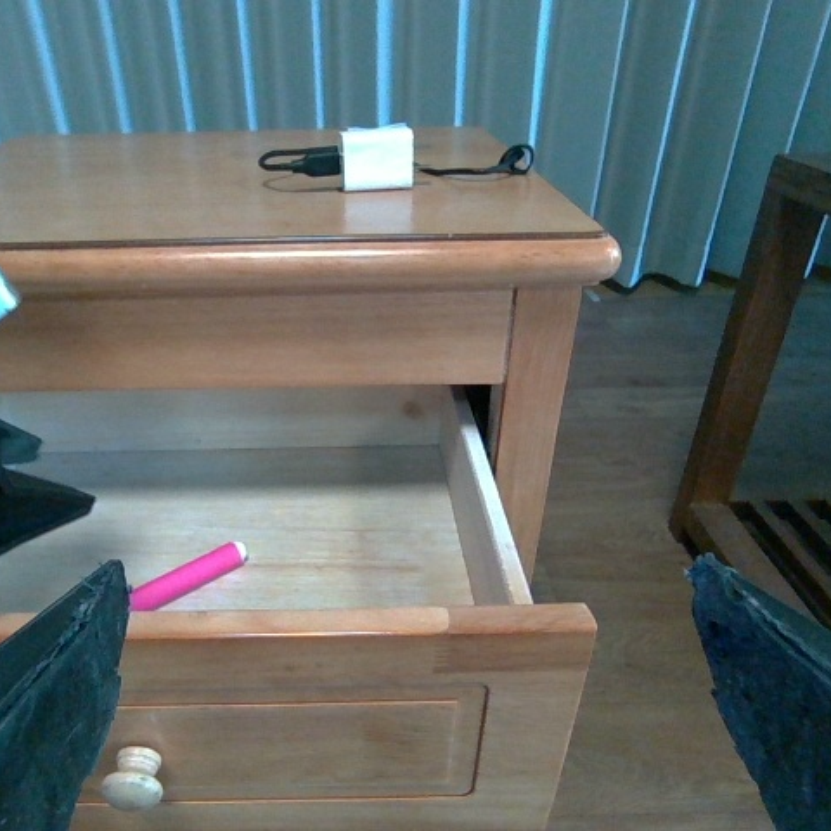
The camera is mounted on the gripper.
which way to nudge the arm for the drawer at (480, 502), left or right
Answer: right
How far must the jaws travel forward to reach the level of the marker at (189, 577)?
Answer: about 23.8 cm
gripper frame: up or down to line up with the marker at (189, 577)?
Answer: down
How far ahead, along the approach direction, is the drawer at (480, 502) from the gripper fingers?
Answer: about 23.1 cm
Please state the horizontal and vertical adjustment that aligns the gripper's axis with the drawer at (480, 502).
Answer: right: 6.7 cm, down: 15.8 cm
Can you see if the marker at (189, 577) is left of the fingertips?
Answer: yes
